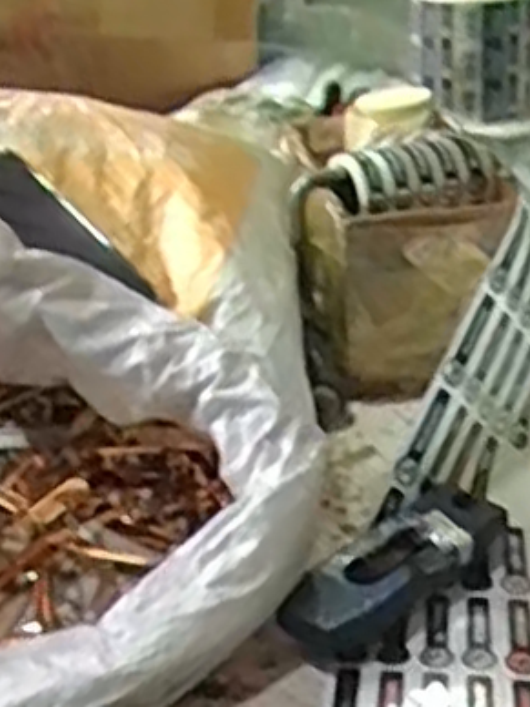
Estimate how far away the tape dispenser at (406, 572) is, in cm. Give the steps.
Edge pixels: (298, 645), (489, 500)
Actual size ≈ 11.6 cm
Apparent size = √((489 - 298)² + (645 - 500)²) = 240 px
Focal length ≈ 1170 px
Depth = focal length · actual size / apparent size = 1170 · 11.6 / 240 = 56.5 cm
